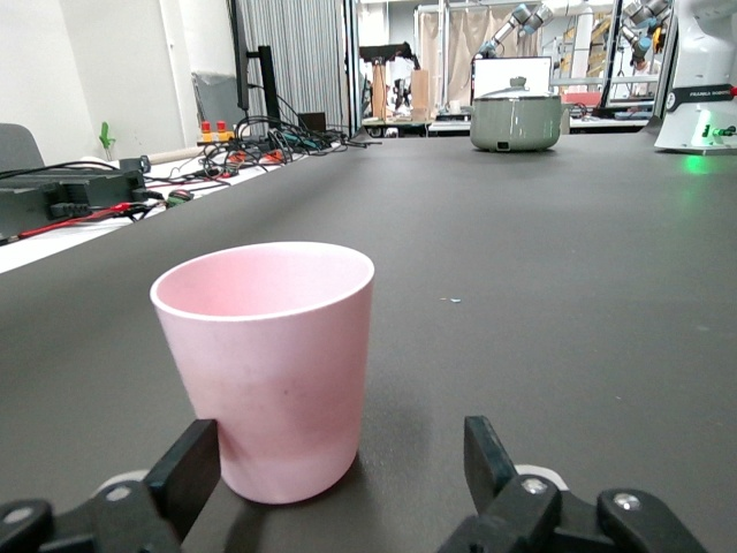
Which ways, and how much each, should the gripper shift so its fingertips land on the pink cup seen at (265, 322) in mm? Roughly is fine. Answer in JSON. Count right and down and forward as positive. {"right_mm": -19, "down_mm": -54, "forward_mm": -37}
